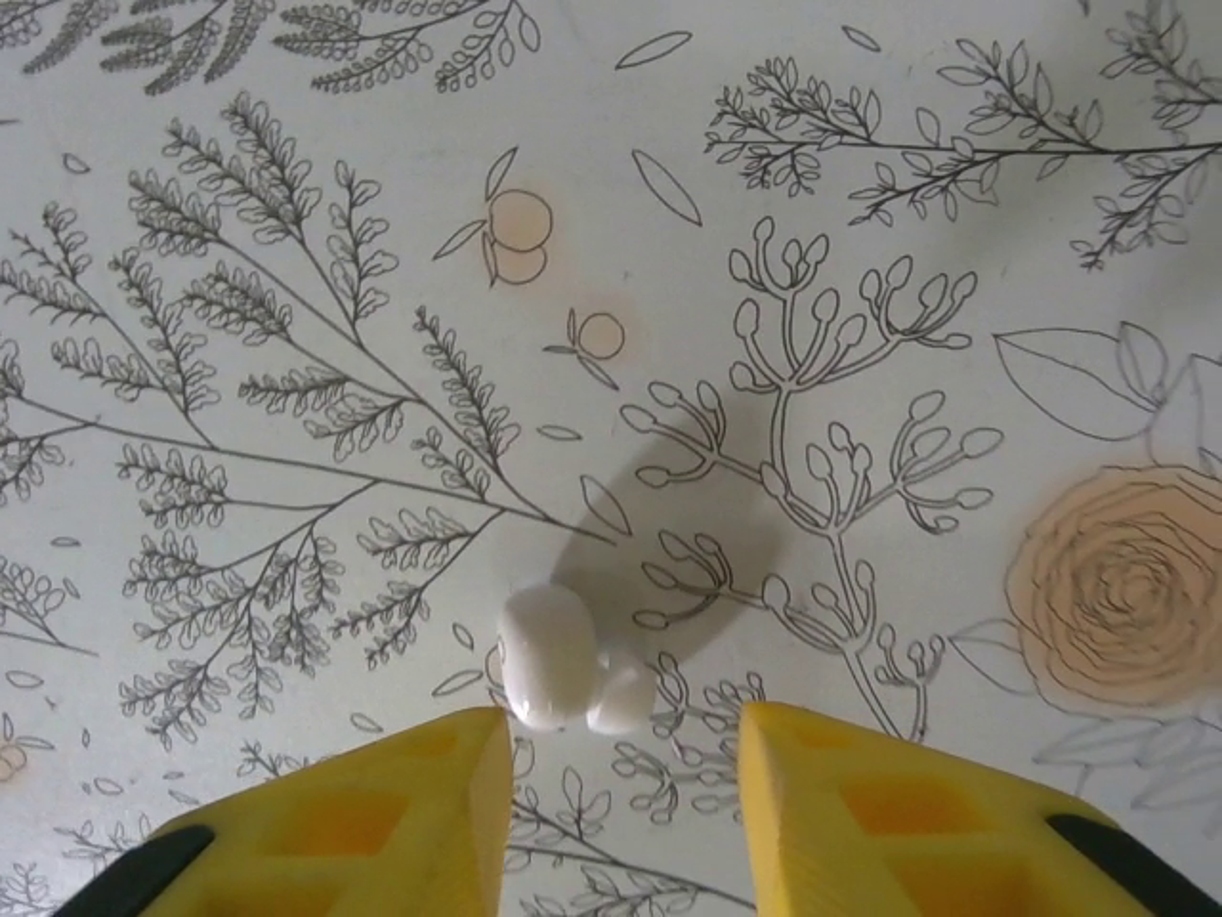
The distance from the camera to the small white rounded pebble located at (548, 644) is 11.4 centimeters.
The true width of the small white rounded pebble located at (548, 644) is 1.5 centimeters.
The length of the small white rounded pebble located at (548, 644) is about 2.2 centimeters.
